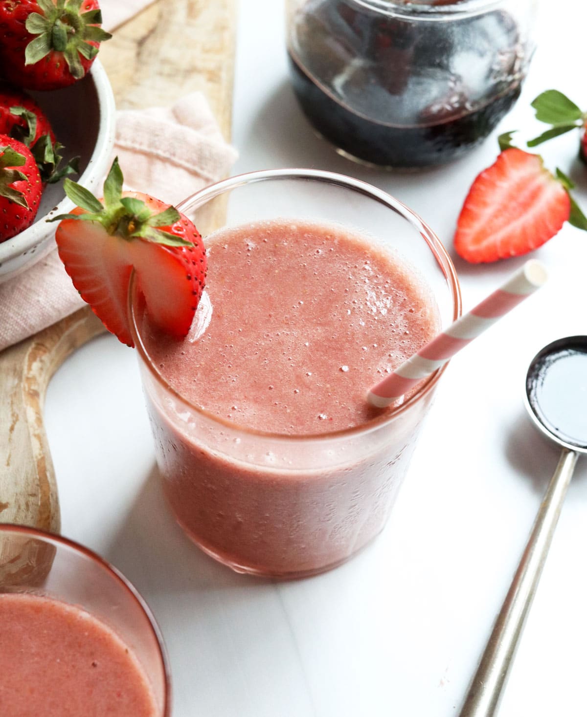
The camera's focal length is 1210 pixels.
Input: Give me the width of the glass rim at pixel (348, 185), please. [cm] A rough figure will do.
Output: I'd say 9 centimeters.
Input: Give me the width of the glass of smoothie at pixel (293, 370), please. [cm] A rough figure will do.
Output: I'd say 9 centimeters.
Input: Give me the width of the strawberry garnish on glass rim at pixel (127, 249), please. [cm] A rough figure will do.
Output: I'd say 3 centimeters.
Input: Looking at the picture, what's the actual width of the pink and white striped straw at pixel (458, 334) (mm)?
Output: It measures about 6 millimeters.
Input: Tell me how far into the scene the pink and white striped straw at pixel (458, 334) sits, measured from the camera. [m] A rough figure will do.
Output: It's 0.29 meters away.
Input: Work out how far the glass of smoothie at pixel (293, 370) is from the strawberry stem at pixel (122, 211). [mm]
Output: ~64 millimeters
